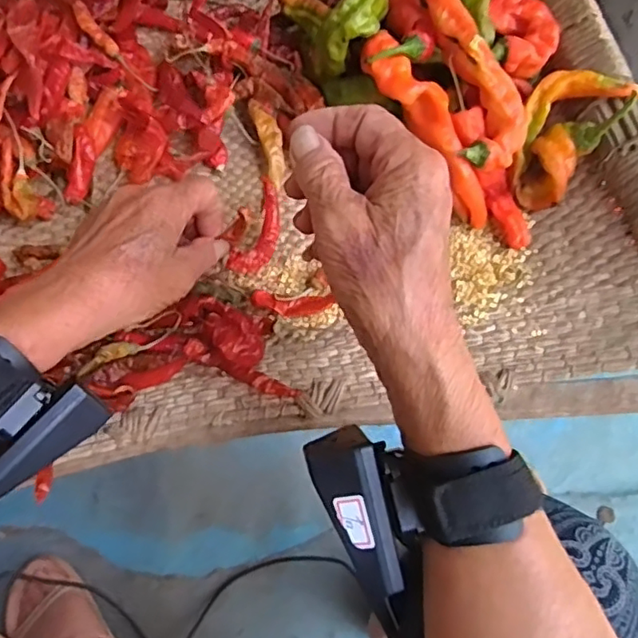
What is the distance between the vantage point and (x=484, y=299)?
1.357 ft

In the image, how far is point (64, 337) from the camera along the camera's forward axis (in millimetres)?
285

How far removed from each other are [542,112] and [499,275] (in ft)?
0.387

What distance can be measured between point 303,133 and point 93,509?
63.3 cm

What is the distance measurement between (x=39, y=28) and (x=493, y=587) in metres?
0.487

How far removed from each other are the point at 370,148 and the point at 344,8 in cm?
19.6

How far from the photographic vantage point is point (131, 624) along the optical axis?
68.1 cm

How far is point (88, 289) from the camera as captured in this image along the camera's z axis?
0.963 feet

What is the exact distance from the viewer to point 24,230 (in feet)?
1.455

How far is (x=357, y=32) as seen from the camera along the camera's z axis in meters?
0.405

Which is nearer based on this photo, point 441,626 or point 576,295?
point 441,626

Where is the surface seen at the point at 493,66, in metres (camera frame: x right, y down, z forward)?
(0.119, -0.172, 0.401)

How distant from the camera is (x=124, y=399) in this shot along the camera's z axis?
354 mm

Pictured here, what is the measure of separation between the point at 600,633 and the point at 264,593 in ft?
1.778

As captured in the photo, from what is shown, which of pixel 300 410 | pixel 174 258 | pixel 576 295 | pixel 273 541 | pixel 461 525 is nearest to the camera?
pixel 461 525

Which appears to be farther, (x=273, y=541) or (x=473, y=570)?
(x=273, y=541)

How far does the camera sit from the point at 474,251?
0.432 metres

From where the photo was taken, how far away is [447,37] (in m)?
0.398

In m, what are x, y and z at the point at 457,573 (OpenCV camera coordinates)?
(0.055, 0.101, 0.238)

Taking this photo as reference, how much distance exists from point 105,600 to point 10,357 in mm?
525

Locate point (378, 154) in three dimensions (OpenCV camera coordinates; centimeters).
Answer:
(2.6, -7.2, 25.7)

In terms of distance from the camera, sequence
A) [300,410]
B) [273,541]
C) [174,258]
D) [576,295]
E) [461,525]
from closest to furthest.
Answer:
[461,525], [174,258], [300,410], [576,295], [273,541]

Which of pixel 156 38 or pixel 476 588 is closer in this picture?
pixel 476 588
